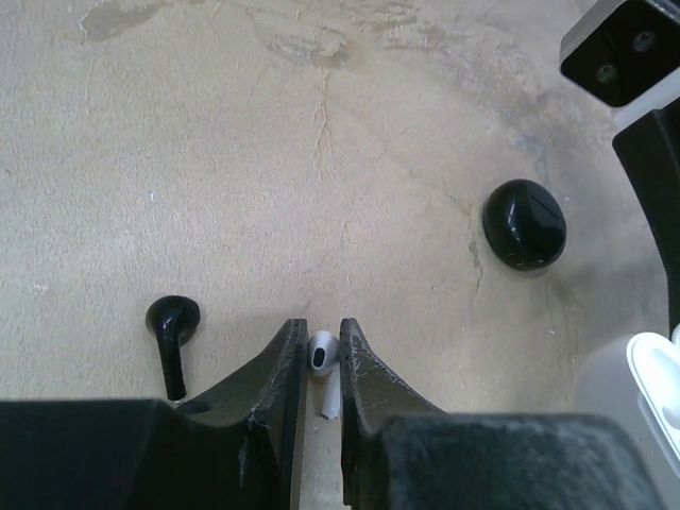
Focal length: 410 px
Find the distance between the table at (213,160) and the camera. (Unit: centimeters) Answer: Roughly 16.3 centimeters.
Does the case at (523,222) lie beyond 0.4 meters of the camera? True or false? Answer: false
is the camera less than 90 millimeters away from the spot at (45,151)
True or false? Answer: false
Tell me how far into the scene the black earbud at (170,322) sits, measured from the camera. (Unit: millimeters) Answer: Estimated at 128 millimeters.
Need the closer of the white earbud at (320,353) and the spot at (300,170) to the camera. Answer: The white earbud at (320,353) is nearer the lens.
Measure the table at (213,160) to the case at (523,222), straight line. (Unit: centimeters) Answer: 15.2 centimeters
